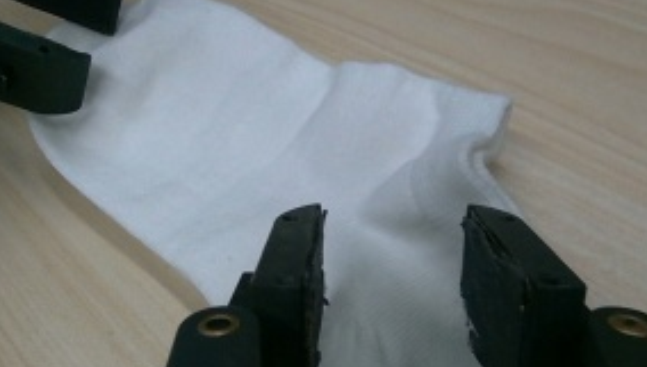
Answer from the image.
Range to pixel (254, 292) (inches)? No need to be exact. Return JSON. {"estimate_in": 3}
Compare the depth of pixel (607, 103) and pixel (304, 28); which is closer to the camera? Return JSON. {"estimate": "pixel (607, 103)"}
Find the distance between pixel (126, 185) and the camera. [inches] No need to be exact. Return JSON. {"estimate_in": 6}
If I'm looking through this camera, how far away is pixel (331, 26) (inches)? No need to be exact. Return JSON. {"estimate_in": 7}
Where along the depth axis is pixel (260, 115), counting from the camera (inches)? No need to be exact. Return JSON. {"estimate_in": 6}
What's the camera depth reading for pixel (130, 322) (inches)? No need to be exact. Return JSON. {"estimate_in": 5}
I'm wondering how far pixel (130, 322) is from pixel (254, 292). [inches] No need to be exact. Return JSON. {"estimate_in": 3}
